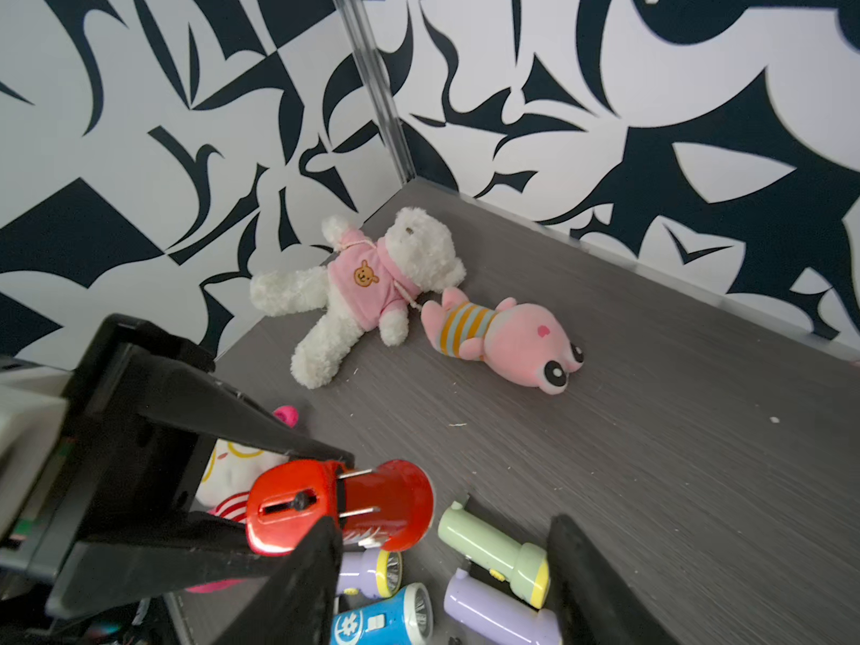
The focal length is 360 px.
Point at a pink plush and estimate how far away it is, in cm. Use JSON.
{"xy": [515, 337], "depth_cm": 42.5}
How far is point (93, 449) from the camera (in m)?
0.125
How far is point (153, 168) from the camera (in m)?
0.527
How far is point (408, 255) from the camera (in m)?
0.535
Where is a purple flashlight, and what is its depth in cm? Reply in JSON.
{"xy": [483, 608], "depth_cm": 34.5}
